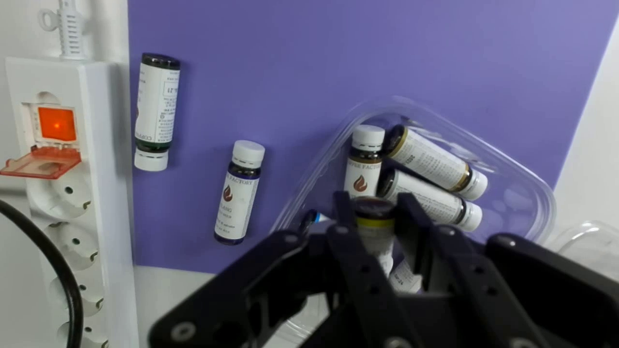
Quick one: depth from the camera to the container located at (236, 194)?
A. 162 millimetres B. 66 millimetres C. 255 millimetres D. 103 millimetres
C.
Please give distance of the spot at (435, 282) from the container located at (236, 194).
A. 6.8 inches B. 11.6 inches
A.
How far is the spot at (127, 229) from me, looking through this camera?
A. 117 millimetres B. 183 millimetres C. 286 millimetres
C.
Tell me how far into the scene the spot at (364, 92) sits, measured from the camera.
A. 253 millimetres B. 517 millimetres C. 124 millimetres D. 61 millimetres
A.
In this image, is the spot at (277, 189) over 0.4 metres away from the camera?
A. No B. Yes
A.
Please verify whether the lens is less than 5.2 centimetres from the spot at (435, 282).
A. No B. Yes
A.
